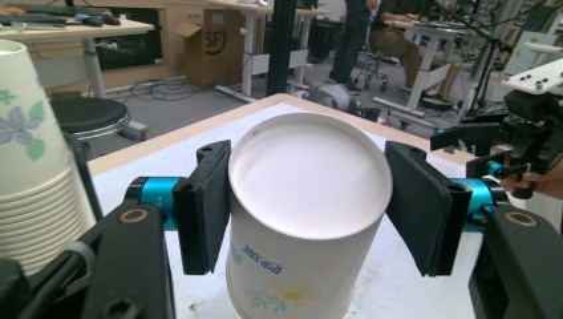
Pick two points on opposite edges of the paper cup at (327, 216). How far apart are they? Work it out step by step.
Actual size: about 4.5 cm
Endpoints: (233, 215), (381, 217)
Apparent size = sqrt((381 - 233)^2 + (217 - 215)^2) = 148 px
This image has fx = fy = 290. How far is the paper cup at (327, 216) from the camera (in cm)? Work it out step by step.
Distance = focal length * actual size / apparent size = 290 * 4.5 / 148 = 8.8 cm
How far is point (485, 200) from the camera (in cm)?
7.8
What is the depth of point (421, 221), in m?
0.08
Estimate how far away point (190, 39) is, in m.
2.44
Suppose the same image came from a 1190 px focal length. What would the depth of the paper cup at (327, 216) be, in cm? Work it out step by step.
Distance = focal length * actual size / apparent size = 1190 * 4.5 / 148 = 36.2 cm
